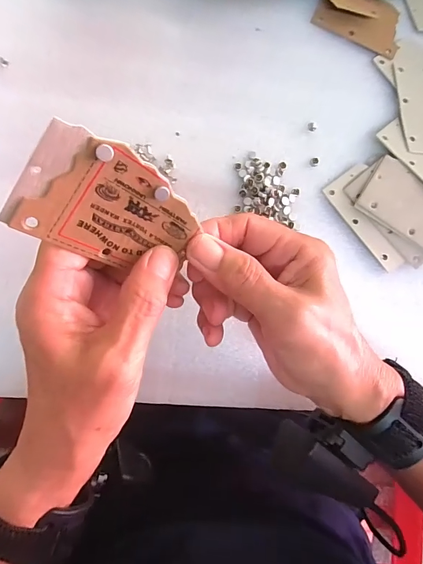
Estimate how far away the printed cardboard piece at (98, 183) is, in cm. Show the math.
Edges: (23, 168), (194, 236)
True size ≈ 8.5 cm
Size in pixels = sqrt((194 - 23)^2 + (236 - 168)^2) = 184 px
Focal length ≈ 360 px
Depth = focal length * true size / size in pixels = 360 * 8.5 / 184 = 16.6 cm
